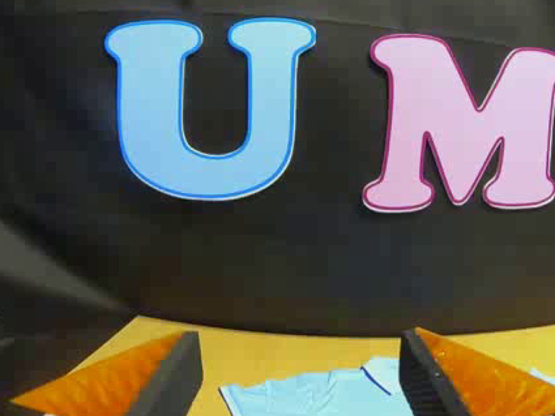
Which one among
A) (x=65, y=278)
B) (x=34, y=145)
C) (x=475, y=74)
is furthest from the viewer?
(x=65, y=278)

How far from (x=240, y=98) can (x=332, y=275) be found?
365 mm

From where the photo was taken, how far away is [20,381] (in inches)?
27.15

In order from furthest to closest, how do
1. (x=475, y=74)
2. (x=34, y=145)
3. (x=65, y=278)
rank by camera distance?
(x=65, y=278) > (x=34, y=145) > (x=475, y=74)

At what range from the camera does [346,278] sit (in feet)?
2.341

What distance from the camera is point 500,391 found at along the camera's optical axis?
0.098 m

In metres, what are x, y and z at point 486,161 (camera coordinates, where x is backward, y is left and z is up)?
(-0.616, -0.334, 0.078)

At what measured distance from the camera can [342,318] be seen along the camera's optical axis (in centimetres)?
75.8

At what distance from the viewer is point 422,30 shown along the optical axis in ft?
1.865

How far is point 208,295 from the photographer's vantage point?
76.9 centimetres

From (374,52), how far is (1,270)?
0.802 m

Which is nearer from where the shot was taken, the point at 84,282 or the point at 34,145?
the point at 34,145

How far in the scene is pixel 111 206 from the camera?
693mm

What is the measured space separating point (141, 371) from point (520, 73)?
0.689 meters

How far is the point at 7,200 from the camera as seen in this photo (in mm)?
692

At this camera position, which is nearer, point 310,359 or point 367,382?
point 367,382

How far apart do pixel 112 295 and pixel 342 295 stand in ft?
1.459

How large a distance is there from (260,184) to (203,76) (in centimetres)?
21.0

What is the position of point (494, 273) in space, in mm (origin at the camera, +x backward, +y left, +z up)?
(-685, -383, -146)

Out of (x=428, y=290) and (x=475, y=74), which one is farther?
(x=428, y=290)

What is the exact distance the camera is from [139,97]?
0.626 m

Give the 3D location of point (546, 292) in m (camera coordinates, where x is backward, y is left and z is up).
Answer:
(-0.692, -0.514, -0.210)

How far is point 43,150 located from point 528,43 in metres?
0.862
